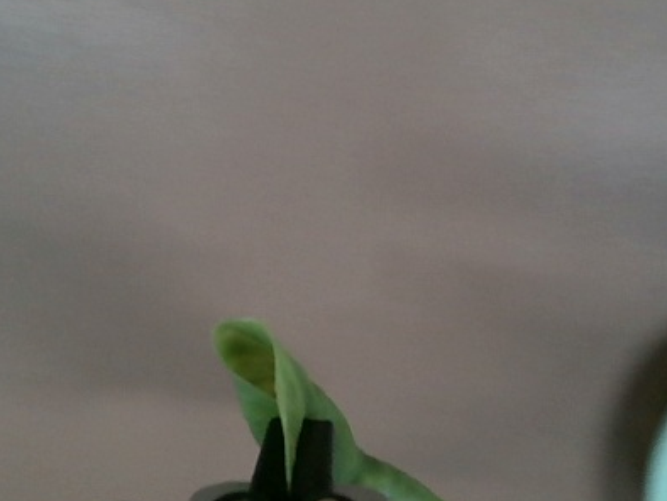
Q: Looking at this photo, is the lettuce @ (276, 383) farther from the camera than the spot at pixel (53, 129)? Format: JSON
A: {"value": false}
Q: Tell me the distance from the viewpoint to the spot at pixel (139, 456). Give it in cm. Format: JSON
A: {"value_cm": 32.9}
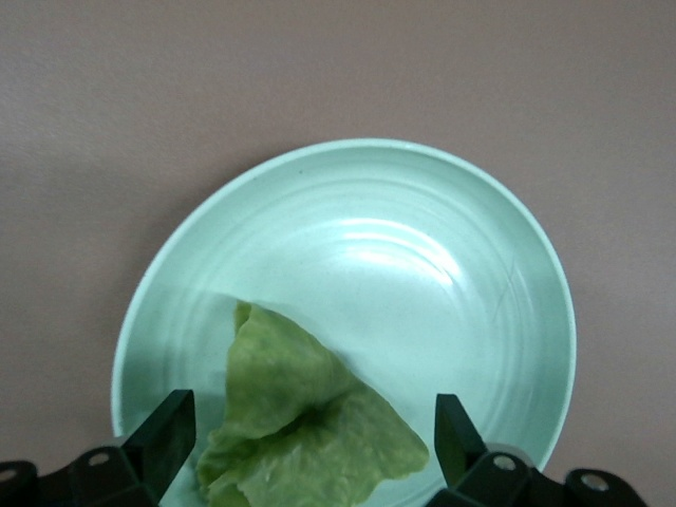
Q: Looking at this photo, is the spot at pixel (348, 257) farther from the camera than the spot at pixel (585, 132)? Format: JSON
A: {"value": false}
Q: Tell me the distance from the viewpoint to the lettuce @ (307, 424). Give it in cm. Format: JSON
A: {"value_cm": 15.8}
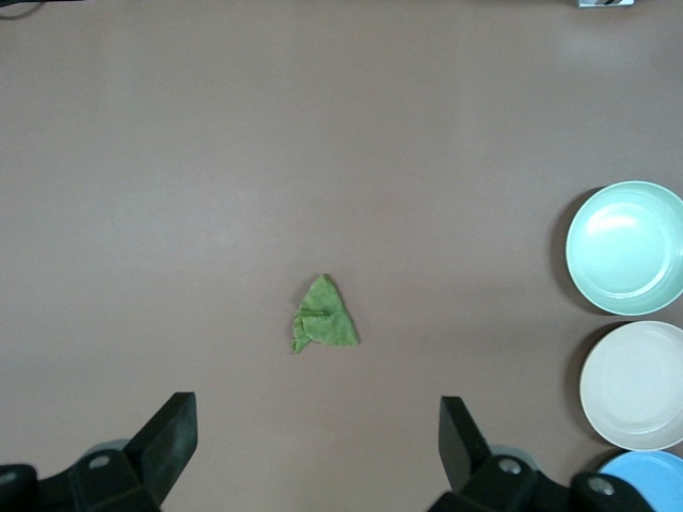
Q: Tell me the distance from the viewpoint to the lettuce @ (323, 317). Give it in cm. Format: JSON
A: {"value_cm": 61.3}
